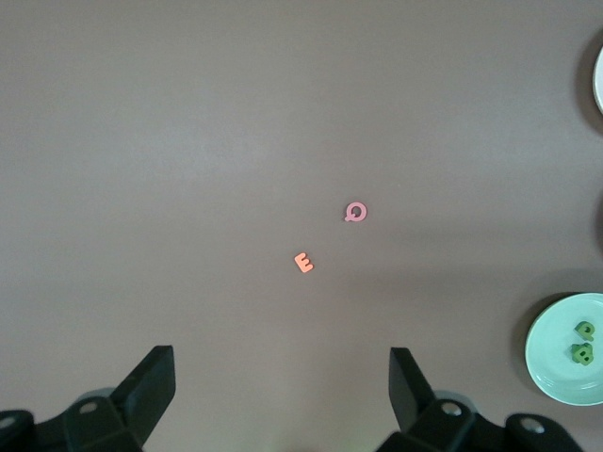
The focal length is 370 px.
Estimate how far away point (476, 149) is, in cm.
59.7
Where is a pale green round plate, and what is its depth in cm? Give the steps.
Pixel: (572, 383)
Opposite edges: (564, 298), (564, 402)
Size in pixels = 402 - 298 = 104 px
True size: about 18.1 cm
Depth = focal length * true size / size in pixels = 370 * 18.1 / 104 = 64.4 cm
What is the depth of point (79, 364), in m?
0.682
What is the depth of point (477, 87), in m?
0.584
